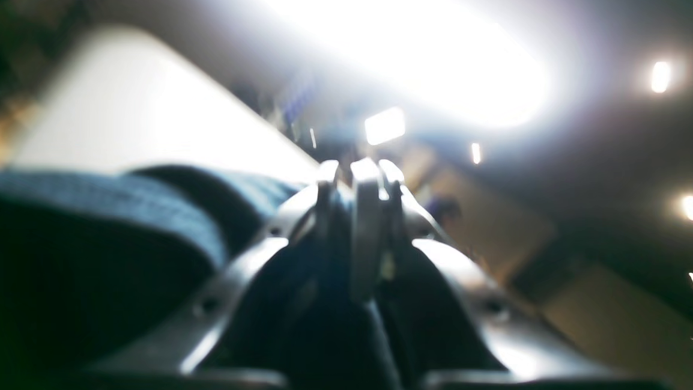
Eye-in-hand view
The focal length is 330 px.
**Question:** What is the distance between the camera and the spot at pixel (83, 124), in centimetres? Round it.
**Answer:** About 41 centimetres

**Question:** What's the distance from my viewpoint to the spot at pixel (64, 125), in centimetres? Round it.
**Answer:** About 40 centimetres

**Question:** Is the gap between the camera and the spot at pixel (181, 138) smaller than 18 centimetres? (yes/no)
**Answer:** No

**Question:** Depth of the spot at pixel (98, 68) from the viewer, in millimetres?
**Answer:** About 424 millimetres

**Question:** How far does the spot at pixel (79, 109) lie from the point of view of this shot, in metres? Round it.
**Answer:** About 0.41 metres

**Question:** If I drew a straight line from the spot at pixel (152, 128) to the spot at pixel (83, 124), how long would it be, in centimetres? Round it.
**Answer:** About 8 centimetres

